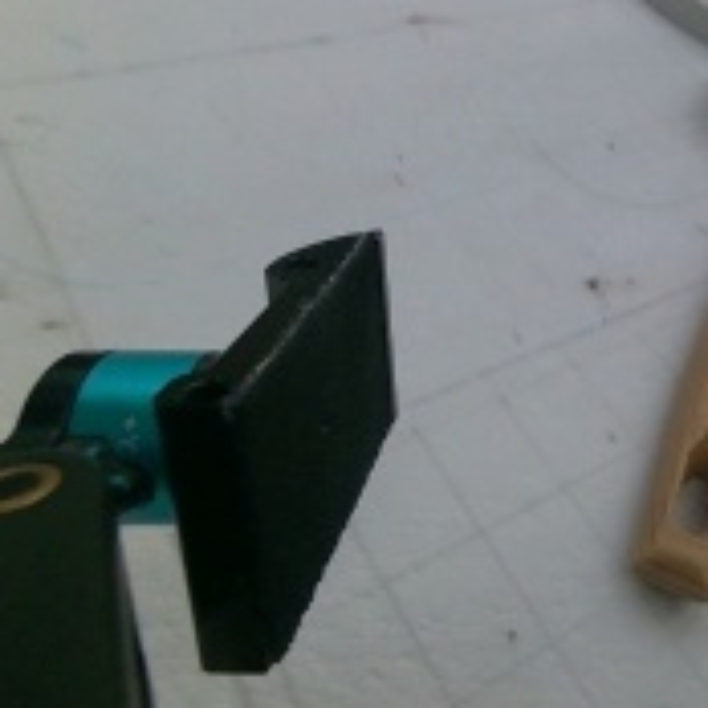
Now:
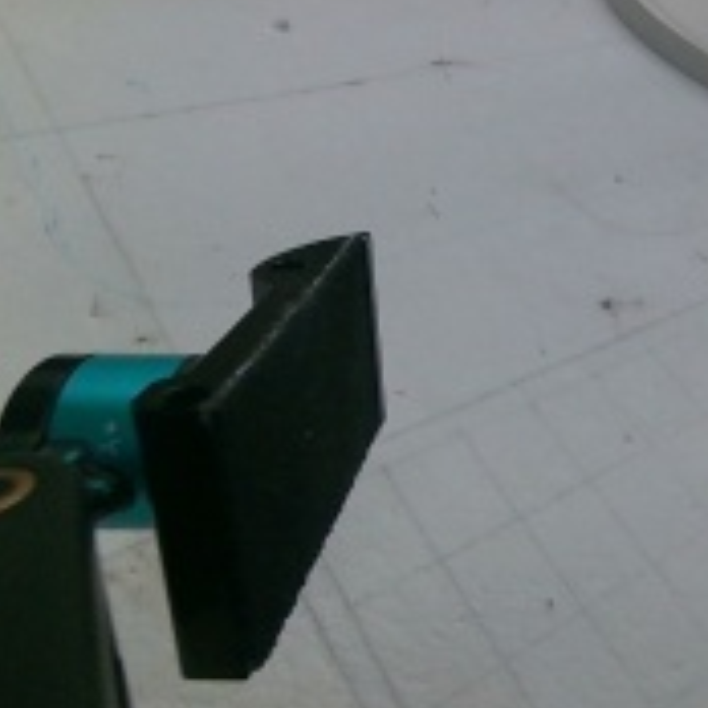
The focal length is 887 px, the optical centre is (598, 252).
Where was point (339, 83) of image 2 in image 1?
[302, 41]
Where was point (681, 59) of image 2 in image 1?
[684, 16]
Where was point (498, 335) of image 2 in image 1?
[466, 319]
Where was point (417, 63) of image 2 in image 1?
[390, 19]
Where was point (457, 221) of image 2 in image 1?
[426, 192]
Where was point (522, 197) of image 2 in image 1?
[501, 165]
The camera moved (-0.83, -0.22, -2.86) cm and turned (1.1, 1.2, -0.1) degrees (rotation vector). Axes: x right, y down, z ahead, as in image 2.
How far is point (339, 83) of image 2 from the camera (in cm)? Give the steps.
Match in image 1: (302, 41)
Lens distortion: small
Corrected for the turn = (302, 41) rotated by (-1.1, -1.2, 0.1) degrees = (283, 57)
Disparity in x = 283 - 339 = -56 px
Pixels from centre = 283 - 598 = -315 px
Depth = (focal length · move right - pixels from centre · move ahead) / disparity = (887 · (-0.83) - (-315) · (-2.86)) / (-56) = (-736.21 - 900.9) / (-56) = -1637.11 / (-56) = 29.2 cm
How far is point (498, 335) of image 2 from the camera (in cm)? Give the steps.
Match in image 1: (466, 319)
Lens distortion: small
Corrected for the turn = (466, 319) rotated by (-1.1, -1.2, 0.1) degrees = (447, 336)
Disparity in x = 447 - 498 = -51 px
Pixels from centre = 447 - 598 = -151 px
Depth = (focal length · move right - pixels from centre · move ahead) / disparity = (887 · (-0.83) - (-151) · (-2.86)) / (-51) = (-736.21 - 431.86) / (-51) = -1168.07 / (-51) = 22.9 cm
